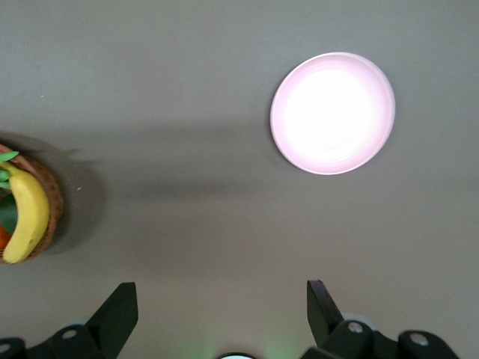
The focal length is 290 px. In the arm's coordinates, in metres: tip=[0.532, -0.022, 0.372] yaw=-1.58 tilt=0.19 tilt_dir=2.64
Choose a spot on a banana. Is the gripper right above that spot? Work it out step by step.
Banana: pixel (28, 194)
Where the gripper would land: (252, 154)
Offset right in the picture ~ -0.347 m
Offset up in the picture ~ -0.042 m
Picture right, in the arm's axes = (cos(yaw), sin(yaw)) = (cos(-1.58), sin(-1.58)) = (-0.009, -1.000)
Picture up, in the arm's axes = (-sin(yaw), cos(yaw)) = (1.000, -0.009)
Move = offset right * picture right + offset up * picture up = -0.347 * (-0.009, -1.000) + (-0.042) * (1.000, -0.009) = (-0.039, 0.347) m
New position = tip + move = (0.532, -0.022) + (-0.039, 0.347) = (0.493, 0.325) m
Distance to move = sqrt((-0.039)**2 + 0.347**2) = 0.349 m
Lined up (within 0.02 m)? 0.349 >= 0.02, so no
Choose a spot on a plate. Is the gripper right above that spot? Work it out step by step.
Plate: pixel (333, 108)
Where the gripper would land: (252, 154)
Offset right in the picture ~ 0.136 m
Offset up in the picture ~ 0.081 m
Picture right, in the arm's axes = (cos(yaw), sin(yaw)) = (cos(-1.58), sin(-1.58)) = (-0.009, -1.000)
Picture up, in the arm's axes = (-sin(yaw), cos(yaw)) = (1.000, -0.009)
Move = offset right * picture right + offset up * picture up = 0.136 * (-0.009, -1.000) + 0.081 * (1.000, -0.009) = (0.080, -0.137) m
New position = tip + move = (0.532, -0.022) + (0.080, -0.137) = (0.612, -0.159) m
Distance to move = sqrt(0.080**2 + (-0.137)**2) = 0.159 m
Lined up (within 0.02 m)? 0.159 >= 0.02, so no
